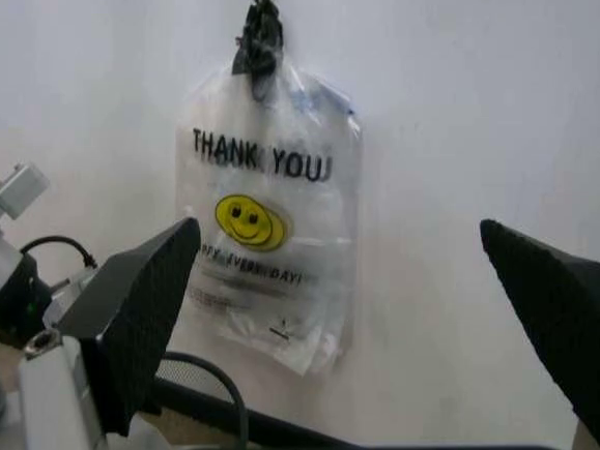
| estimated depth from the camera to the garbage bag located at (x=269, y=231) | 558 mm |
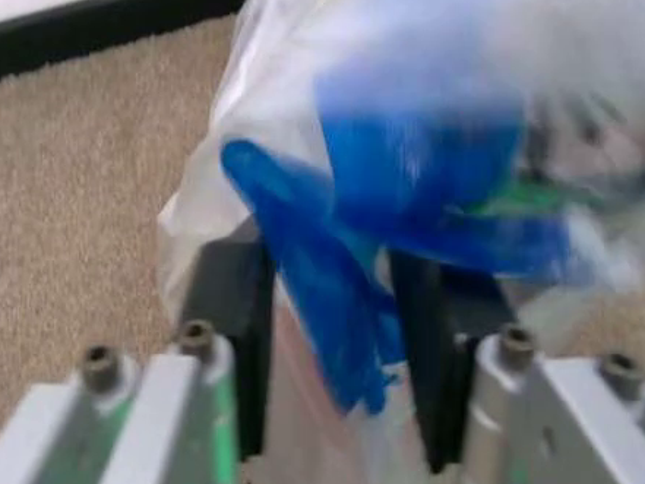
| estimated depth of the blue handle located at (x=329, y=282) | 125 mm |
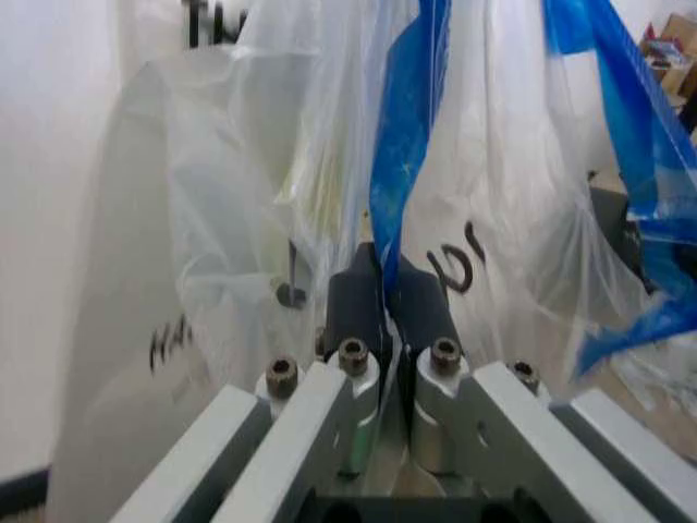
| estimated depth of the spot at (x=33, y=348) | 357 mm |
